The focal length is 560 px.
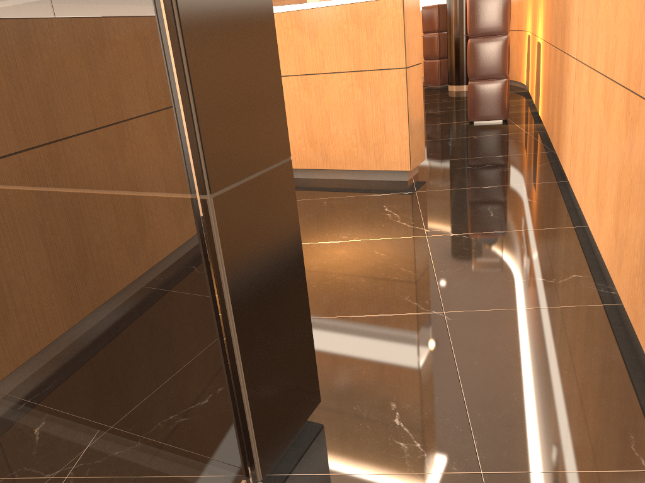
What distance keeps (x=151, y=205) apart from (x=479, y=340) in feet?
5.35

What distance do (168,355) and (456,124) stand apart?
6353 millimetres

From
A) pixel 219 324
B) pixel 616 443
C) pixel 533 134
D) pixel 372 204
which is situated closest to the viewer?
pixel 219 324

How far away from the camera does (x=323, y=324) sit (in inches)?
102

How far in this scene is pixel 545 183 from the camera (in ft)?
14.1

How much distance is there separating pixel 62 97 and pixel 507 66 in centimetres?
648

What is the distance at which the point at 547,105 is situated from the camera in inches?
217

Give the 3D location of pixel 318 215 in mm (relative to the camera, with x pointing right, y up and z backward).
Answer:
(-30, 194, -4136)

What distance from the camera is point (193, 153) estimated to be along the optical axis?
1.31 m

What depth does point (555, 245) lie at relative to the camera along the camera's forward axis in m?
3.18

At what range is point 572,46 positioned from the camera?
3.83m

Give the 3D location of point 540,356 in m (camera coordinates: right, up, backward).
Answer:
(0.85, -0.45, -2.19)

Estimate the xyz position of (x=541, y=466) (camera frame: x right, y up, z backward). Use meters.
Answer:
(0.65, -0.67, -1.67)

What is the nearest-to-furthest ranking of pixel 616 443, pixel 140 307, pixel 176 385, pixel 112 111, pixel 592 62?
pixel 112 111, pixel 140 307, pixel 176 385, pixel 616 443, pixel 592 62

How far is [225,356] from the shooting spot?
58.4 inches

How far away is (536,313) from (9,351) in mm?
2202

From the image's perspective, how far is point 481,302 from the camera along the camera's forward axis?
265 cm

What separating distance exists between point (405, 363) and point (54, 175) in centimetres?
165

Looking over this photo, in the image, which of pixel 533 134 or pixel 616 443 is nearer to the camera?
pixel 616 443

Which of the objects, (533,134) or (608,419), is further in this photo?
(533,134)

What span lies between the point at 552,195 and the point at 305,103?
218cm

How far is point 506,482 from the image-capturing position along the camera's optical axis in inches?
63.9

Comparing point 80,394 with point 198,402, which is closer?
point 80,394
